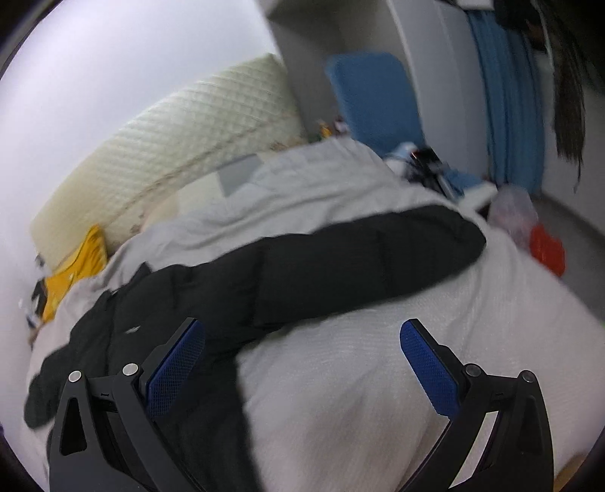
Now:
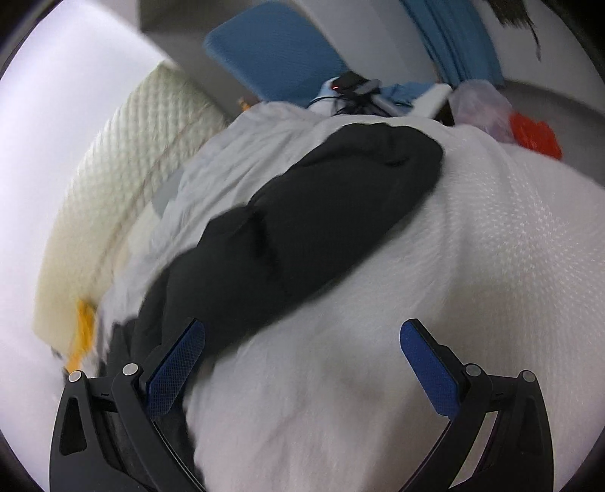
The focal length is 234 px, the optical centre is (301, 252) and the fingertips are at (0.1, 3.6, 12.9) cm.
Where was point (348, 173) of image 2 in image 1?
[434, 236]
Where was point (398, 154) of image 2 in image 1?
[463, 236]
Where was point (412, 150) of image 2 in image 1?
[471, 237]
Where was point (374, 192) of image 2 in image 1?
[445, 254]
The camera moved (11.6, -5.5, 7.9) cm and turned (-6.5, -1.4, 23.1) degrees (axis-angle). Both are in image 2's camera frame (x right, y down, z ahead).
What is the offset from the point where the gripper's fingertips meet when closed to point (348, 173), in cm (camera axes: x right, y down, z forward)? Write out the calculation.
Match in image 1: (434, 236)
Lens distortion: too large to triangulate
Estimated depth ≈ 19.0 cm
Right of the camera ≈ 4.0 cm
Down from the camera ≈ -6.8 cm
From the fingertips = (right, down, depth) - fingertips = (4.0, -6.8, 19.0) - (0.1, 3.6, 12.9) = (3.9, -10.4, 6.1) cm
Would the fingertips close on that exact spot? no
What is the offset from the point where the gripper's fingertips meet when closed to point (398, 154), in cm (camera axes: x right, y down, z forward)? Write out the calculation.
Match in image 1: (463, 236)
Lens distortion: too large to triangulate
Estimated depth ≈ 18.5 cm
Right of the camera ≈ 8.8 cm
Down from the camera ≈ -8.9 cm
From the fingertips = (right, down, depth) - fingertips = (8.8, -8.9, 18.5) - (0.1, 3.6, 12.9) = (8.7, -12.5, 5.6) cm
Would the fingertips close on that exact spot? no
